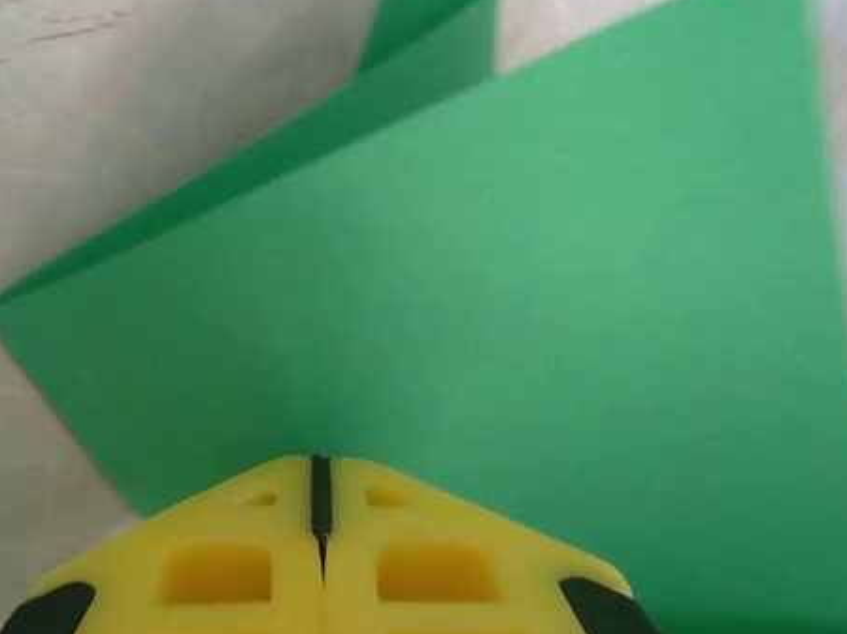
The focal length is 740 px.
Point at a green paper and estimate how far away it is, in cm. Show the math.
Location: (548, 295)
Edges: (66, 418), (845, 309)
Size in pixels = sqrt((845 - 66)^2 + (418 - 309)^2) = 787 px
Actual size: about 9.1 cm
Depth = focal length * actual size / size in pixels = 740 * 9.1 / 787 = 8.6 cm
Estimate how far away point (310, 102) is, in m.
0.104
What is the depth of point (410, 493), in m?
0.079
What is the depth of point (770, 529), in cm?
9.6
